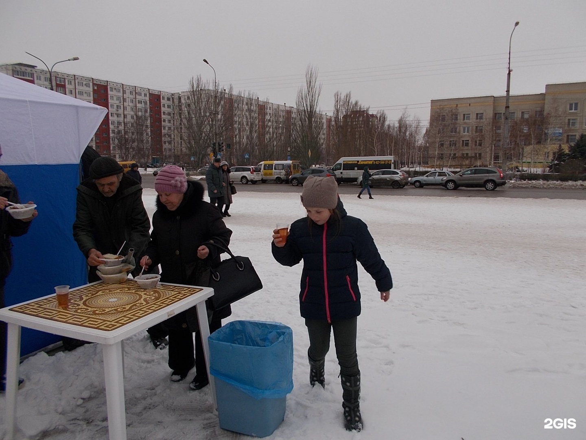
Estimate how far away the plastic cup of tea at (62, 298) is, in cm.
226.2
